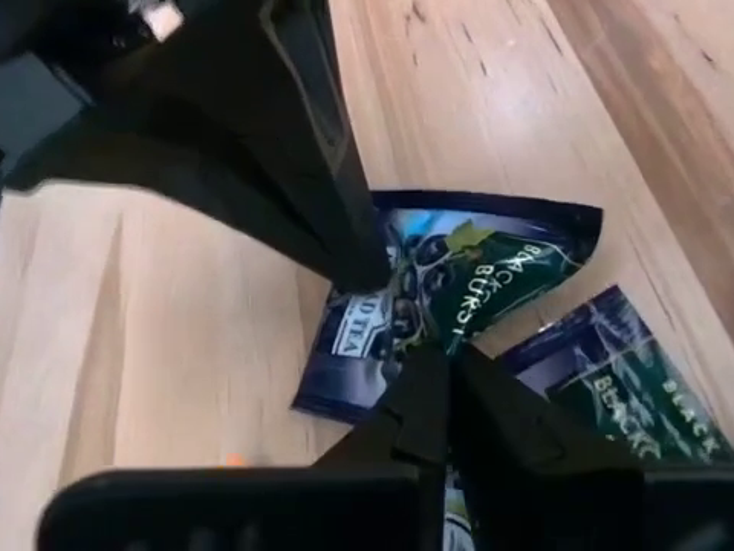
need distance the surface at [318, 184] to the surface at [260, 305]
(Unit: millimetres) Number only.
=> 45
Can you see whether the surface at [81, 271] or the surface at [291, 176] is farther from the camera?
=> surface at [81, 271]
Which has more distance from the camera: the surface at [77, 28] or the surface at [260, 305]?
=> surface at [260, 305]
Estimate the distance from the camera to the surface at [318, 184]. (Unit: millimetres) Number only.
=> 122
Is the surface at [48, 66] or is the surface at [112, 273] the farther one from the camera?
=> surface at [112, 273]
